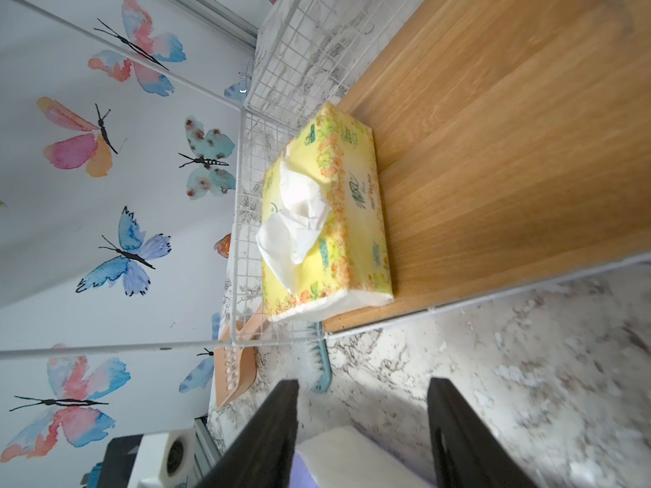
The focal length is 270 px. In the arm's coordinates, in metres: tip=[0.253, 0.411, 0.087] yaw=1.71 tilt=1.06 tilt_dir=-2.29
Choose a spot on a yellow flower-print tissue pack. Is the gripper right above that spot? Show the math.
Yellow flower-print tissue pack: pixel (295, 239)
Going straight down, the gripper lands at: (470, 372)
Gap right in the picture: about -0.064 m
Gap up in the picture: about 0.069 m
Picture right, in the arm's axes = (cos(yaw), sin(yaw)) = (cos(1.71), sin(1.71)) = (-0.139, 0.990)
Picture up, in the arm's axes = (-sin(yaw), cos(yaw)) = (-0.990, -0.139)
Move = gap right * picture right + gap up * picture up = -0.064 * (-0.139, 0.990) + 0.069 * (-0.990, -0.139) = (-0.059, -0.073) m
New position = tip + move = (0.253, 0.411) + (-0.059, -0.073) = (0.194, 0.338) m
Distance to move = sqrt((-0.059)^2 + (-0.073)^2) = 0.094 m
Lined up (within 0.02 m)? 0.094 >= 0.02, so no
